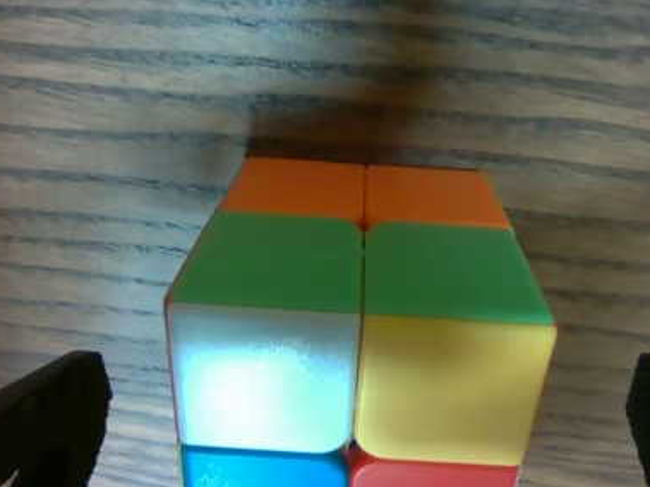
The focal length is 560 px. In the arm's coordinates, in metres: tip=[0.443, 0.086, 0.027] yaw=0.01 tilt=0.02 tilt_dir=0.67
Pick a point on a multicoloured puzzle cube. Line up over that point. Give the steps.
Multicoloured puzzle cube: pixel (362, 326)
Where the gripper would land: (359, 385)
Error right in the picture ≈ 0.000 m
Error up in the picture ≈ 0.025 m
Picture right, in the arm's axes = (cos(yaw), sin(yaw)) = (cos(0.01), sin(0.01)) = (1.000, 0.010)
Picture up, in the arm's axes = (-sin(yaw), cos(yaw)) = (-0.010, 1.000)
Move = error right * picture right + error up * picture up = 0.000 * (1.000, 0.010) + 0.025 * (-0.010, 1.000) = (0.000, 0.025) m
New position = tip + move = (0.443, 0.086) + (0.000, 0.025) = (0.443, 0.111) m
Length of the move = sqrt(0.000^2 + 0.025^2) = 0.025 m
Lined up to begin with (within 0.02 m)? 0.025 >= 0.02, so no
